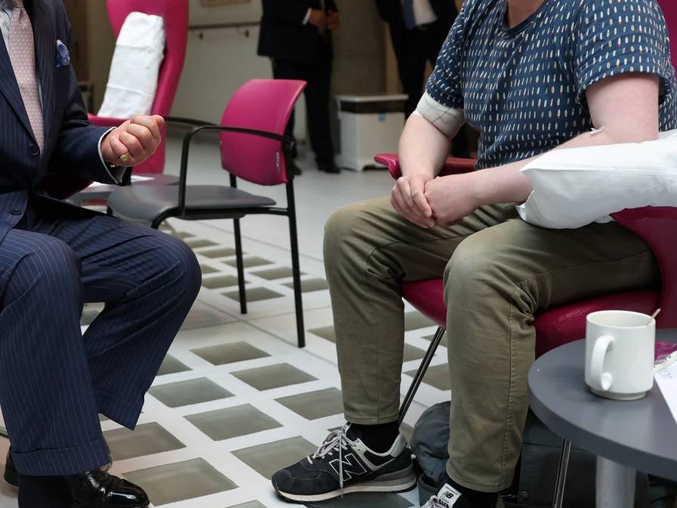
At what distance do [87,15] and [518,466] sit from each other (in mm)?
12800

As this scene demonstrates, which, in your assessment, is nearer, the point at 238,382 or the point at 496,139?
the point at 496,139

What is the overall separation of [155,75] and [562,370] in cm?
254

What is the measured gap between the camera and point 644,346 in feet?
4.13

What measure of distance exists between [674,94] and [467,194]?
42cm

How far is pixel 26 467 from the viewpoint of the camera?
5.44 ft

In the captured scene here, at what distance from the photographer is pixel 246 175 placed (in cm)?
328

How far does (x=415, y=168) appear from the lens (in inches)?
80.5

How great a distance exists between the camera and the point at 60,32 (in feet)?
6.74

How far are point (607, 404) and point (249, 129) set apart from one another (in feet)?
5.61

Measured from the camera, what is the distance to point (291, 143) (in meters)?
2.91

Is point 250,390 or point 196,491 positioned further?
point 250,390

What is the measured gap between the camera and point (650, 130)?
5.55 feet

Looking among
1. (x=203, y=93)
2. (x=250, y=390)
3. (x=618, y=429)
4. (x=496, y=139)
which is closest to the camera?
(x=618, y=429)

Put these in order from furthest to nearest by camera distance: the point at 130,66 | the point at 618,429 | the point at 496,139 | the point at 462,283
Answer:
the point at 130,66
the point at 496,139
the point at 462,283
the point at 618,429

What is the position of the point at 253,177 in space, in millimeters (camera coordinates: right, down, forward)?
(-272, -245, 3249)

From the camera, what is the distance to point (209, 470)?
2157 millimetres

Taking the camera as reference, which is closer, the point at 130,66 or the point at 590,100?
the point at 590,100

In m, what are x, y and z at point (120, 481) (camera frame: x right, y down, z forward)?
(-0.43, 0.44, 2.00)

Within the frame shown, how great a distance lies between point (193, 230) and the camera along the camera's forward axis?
15.8 ft

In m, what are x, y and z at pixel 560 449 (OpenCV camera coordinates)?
(0.39, 0.35, 1.89)

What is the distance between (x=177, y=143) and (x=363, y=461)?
830 cm

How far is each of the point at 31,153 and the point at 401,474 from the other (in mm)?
964
